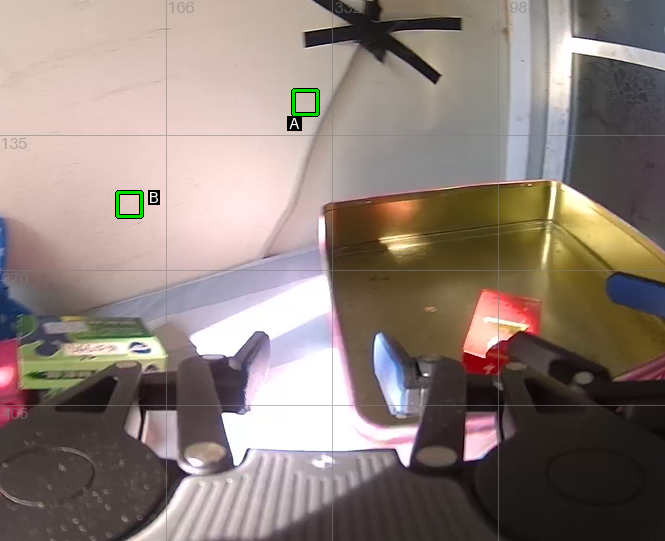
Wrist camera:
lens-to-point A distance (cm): 41.9
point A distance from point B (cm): 23.0
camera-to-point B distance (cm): 38.5
